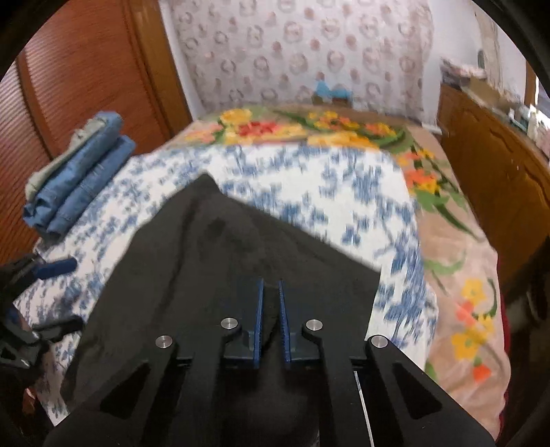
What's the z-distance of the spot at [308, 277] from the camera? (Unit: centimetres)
It's about 15.1 centimeters away.
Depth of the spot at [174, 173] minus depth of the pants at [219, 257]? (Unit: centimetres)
11.9 centimeters farther.
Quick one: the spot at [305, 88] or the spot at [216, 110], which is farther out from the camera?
The spot at [216, 110], by depth.
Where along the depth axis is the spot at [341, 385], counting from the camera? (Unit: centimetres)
Close to 4.7 centimeters.
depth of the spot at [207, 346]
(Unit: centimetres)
Estimated at 6.3 centimeters.
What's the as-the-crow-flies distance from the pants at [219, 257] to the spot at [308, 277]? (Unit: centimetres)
roughly 7.1 centimeters
